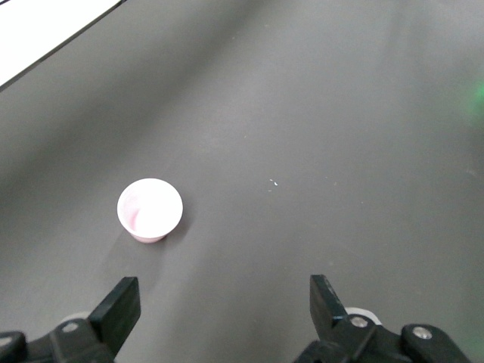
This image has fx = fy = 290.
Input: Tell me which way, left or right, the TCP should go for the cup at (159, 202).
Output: Left.
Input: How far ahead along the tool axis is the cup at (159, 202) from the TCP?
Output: Approximately 233 mm.
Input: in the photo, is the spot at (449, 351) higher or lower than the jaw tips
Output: Lower.
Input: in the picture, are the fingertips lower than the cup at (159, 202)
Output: Yes.
